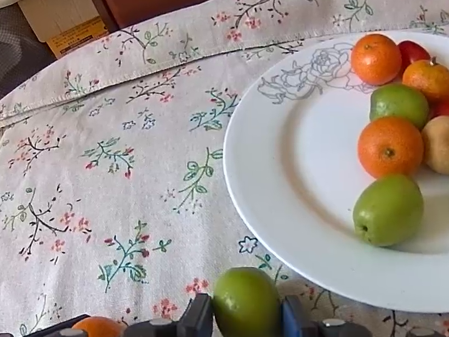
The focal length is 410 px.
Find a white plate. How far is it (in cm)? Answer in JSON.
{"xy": [297, 177], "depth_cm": 20.6}
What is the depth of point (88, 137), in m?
0.290
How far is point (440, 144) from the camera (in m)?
0.174
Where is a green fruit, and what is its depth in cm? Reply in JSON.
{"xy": [388, 212], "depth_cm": 15.7}
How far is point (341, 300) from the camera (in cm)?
16.7
